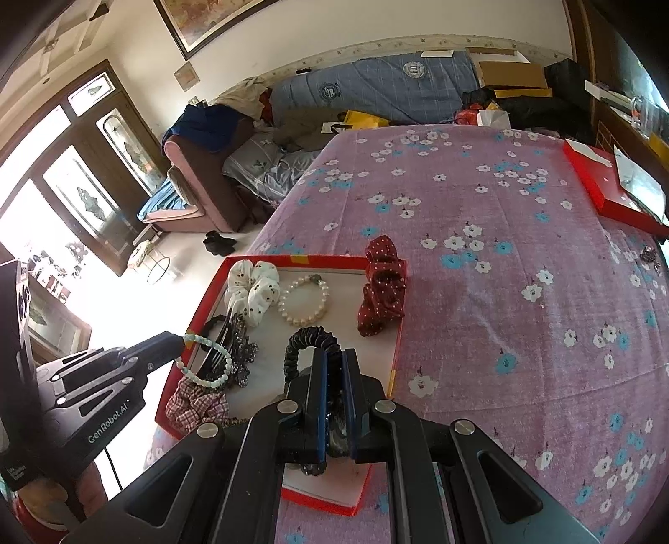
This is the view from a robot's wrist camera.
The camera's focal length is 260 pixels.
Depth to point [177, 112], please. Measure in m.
I'd estimate 2.102 meters.
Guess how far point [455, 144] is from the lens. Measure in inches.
Its depth is about 17.3 inches.
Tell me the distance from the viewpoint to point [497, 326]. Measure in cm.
It's about 22.8 centimeters away.
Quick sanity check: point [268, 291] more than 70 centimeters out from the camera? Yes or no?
No
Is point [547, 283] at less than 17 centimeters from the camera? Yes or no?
No
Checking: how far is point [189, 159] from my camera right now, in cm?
Roughly 131.6 centimeters from the viewpoint.
